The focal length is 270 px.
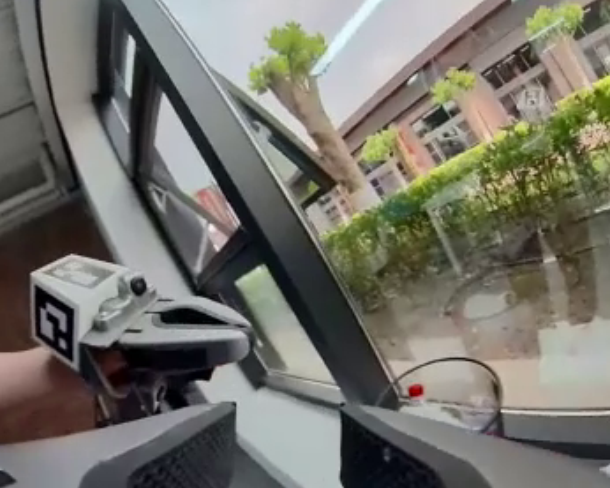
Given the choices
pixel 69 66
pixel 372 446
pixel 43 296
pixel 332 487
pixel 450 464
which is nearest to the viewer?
pixel 450 464

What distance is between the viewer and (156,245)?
1150 mm

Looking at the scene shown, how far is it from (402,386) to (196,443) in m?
0.68

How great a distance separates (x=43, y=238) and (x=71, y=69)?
1.27 metres

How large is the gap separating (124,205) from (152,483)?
1385 mm

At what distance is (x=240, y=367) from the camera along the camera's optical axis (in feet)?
3.70

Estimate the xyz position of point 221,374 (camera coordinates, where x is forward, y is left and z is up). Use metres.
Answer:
(1.098, 0.380, -0.602)

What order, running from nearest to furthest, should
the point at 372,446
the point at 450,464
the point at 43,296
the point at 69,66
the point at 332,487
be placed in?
the point at 450,464 < the point at 372,446 < the point at 43,296 < the point at 332,487 < the point at 69,66

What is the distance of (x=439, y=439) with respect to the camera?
6.5cm

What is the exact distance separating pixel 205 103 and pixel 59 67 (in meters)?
1.22

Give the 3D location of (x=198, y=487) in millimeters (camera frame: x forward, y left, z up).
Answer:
(67, 36, -86)

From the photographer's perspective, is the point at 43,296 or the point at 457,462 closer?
the point at 457,462

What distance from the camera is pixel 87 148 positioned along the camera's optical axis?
110.9 centimetres

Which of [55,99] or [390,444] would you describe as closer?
[390,444]

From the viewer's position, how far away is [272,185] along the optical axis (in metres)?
0.61

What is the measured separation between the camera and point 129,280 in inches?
8.07

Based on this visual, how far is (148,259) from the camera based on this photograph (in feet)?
3.67

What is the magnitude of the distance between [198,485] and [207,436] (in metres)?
0.02

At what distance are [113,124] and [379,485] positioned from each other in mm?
1700

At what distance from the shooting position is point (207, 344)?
174 millimetres

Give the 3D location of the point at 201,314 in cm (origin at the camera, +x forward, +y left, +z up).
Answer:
(20.7, 8.6, -5.9)

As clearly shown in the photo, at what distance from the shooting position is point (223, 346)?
17.6 centimetres

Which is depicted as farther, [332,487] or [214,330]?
[332,487]
